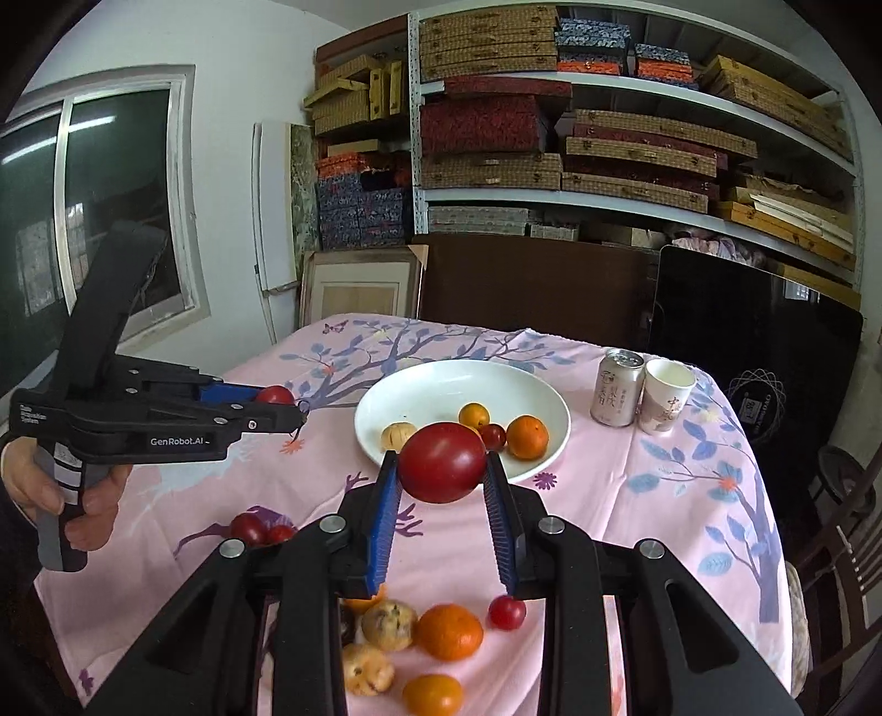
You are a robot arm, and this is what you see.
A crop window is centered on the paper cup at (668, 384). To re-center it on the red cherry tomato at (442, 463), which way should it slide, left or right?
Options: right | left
left
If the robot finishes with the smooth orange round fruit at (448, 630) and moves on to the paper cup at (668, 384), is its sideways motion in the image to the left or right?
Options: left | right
right
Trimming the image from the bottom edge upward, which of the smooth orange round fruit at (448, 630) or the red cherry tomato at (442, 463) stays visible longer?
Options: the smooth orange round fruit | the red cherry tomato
the red cherry tomato
